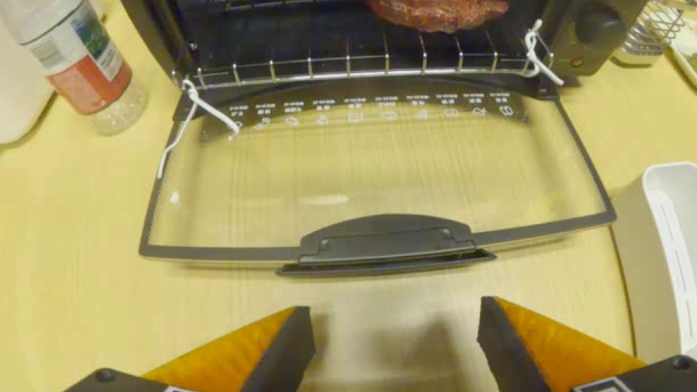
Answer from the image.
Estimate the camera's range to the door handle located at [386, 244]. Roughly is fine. 18 cm
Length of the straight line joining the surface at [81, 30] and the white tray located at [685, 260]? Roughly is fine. 48 cm
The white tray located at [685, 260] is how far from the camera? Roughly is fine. 18 cm
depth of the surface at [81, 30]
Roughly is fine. 18 cm
